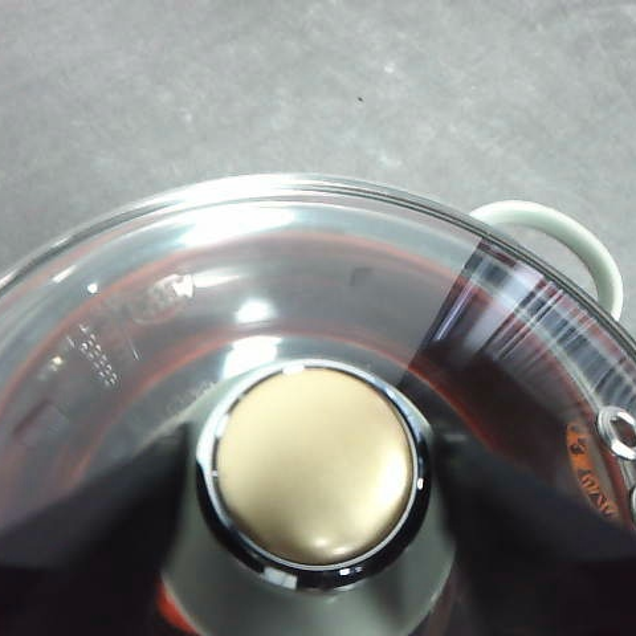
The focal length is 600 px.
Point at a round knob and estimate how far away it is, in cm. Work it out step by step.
Pixel: (316, 449)
Edge pixels: (216, 466), (414, 466)
Size in pixels = 414 − 216 = 198 px
Real size ≈ 4.0 cm
Distance = focal length × real size ÷ size in pixels = 600 × 4.0 ÷ 198 = 12.1 cm
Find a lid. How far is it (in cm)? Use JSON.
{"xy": [316, 323], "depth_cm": 22.5}
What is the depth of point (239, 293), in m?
0.220
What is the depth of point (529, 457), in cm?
20.0
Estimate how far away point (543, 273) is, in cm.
20.8
